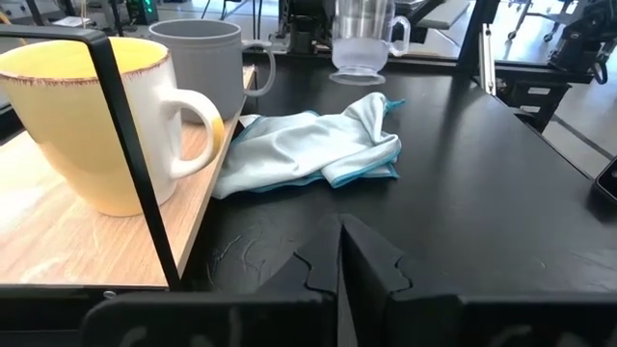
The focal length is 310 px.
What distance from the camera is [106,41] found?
0.104 metres

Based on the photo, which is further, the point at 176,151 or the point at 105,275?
the point at 176,151

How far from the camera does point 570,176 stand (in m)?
0.380

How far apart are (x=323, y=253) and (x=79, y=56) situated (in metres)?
0.226

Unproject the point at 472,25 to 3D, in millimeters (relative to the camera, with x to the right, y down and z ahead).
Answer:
(338, -317, 645)

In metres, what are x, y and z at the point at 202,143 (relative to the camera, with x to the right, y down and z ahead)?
(-0.106, -0.034, 0.307)

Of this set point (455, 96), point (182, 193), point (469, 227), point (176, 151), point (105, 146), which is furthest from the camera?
point (455, 96)

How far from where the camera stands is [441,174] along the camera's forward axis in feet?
1.210

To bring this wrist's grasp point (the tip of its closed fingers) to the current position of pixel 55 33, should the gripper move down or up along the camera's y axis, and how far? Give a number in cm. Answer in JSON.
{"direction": "up", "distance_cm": 6.5}

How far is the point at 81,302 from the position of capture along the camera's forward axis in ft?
0.609

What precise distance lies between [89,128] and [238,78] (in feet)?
0.629

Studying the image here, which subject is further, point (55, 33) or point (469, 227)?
point (469, 227)

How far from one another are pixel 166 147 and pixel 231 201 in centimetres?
11.6

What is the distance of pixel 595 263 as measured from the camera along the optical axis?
0.272 metres

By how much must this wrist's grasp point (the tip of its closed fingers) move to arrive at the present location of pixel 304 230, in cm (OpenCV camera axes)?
(-1.6, 2.9, 17.5)

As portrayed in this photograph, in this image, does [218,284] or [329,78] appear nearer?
[218,284]

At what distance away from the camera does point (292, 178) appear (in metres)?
0.323

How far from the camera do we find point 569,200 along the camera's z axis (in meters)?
0.343

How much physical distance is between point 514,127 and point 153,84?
50.7 cm

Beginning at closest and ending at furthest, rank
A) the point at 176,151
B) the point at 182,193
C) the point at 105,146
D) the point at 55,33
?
1. the point at 55,33
2. the point at 105,146
3. the point at 176,151
4. the point at 182,193

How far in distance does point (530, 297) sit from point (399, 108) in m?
0.511

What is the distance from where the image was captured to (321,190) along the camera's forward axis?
0.332 metres

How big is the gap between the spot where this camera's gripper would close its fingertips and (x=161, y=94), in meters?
0.141

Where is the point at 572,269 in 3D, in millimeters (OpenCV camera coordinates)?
(225, 79, 266)

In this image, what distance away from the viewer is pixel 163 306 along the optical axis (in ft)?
0.116

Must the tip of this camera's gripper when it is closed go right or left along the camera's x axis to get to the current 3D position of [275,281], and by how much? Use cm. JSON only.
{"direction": "left", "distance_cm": 1.7}

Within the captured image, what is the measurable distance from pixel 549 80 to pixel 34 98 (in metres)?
0.890
